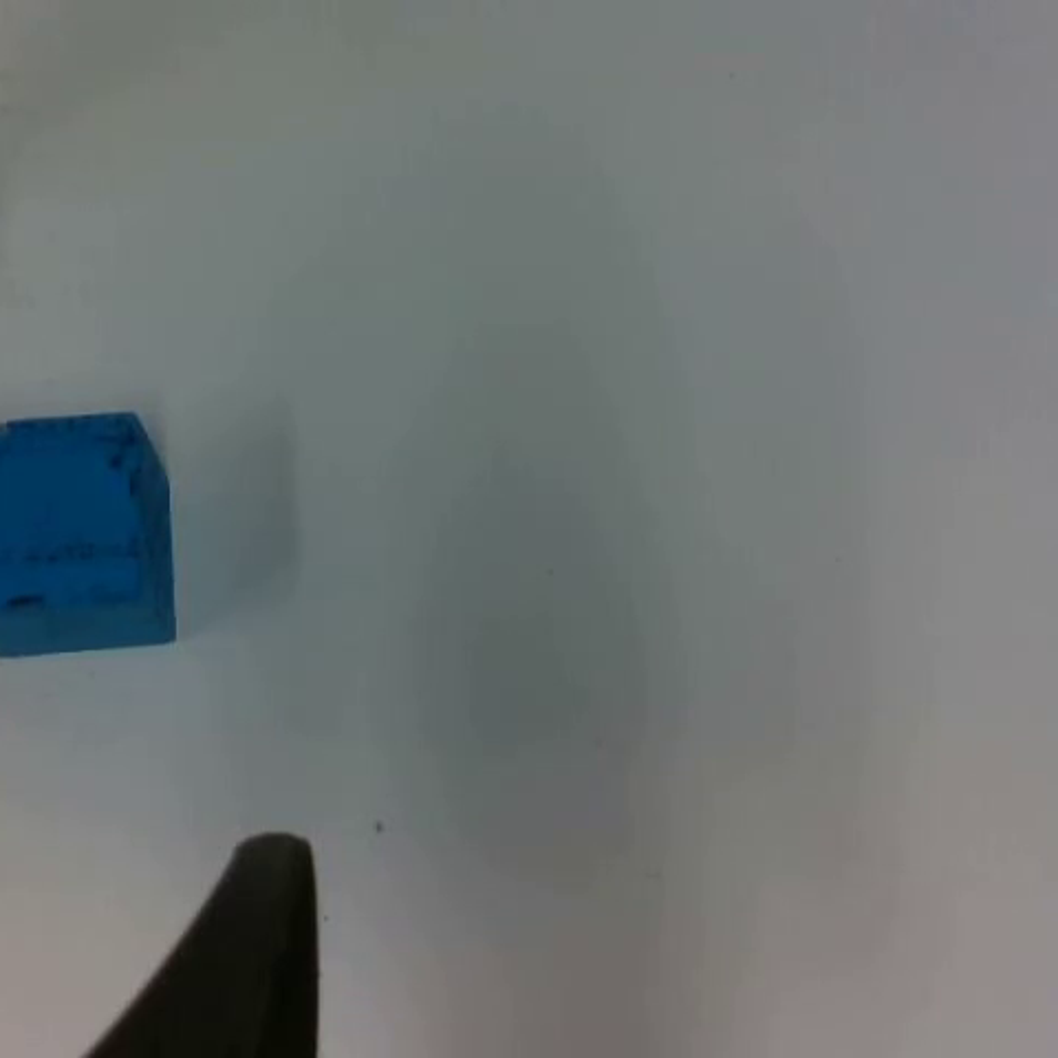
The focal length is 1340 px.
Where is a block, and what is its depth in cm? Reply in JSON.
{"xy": [58, 536], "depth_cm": 33.0}
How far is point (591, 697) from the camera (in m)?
0.366
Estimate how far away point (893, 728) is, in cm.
36.2
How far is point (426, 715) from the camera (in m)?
0.365
